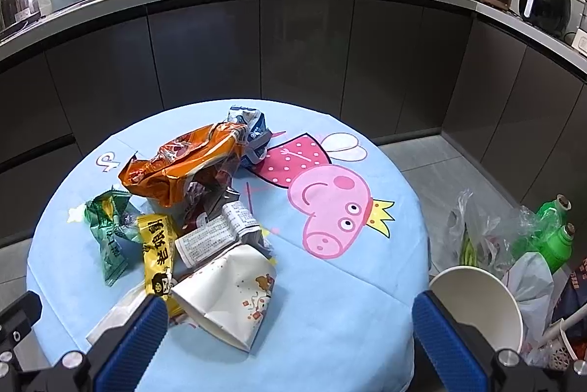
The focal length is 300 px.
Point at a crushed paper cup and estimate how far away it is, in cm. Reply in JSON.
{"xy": [232, 300], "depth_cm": 25.5}
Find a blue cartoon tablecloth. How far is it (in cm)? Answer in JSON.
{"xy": [340, 325], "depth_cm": 27.7}
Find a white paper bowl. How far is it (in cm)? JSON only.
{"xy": [483, 304], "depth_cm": 44.4}
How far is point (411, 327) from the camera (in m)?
0.280
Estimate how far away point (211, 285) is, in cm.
24.7
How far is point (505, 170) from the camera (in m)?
1.179
